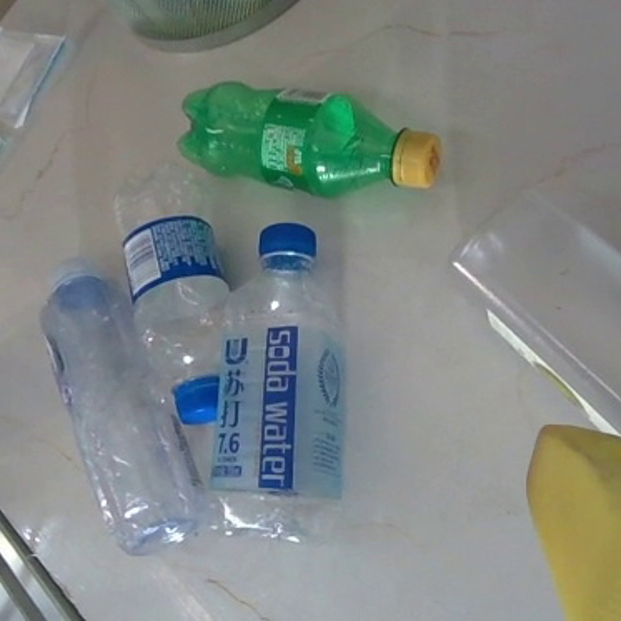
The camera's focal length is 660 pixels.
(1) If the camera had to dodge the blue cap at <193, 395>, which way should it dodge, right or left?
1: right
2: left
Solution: 1
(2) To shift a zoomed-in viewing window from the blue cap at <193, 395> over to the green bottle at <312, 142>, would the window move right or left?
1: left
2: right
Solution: 2
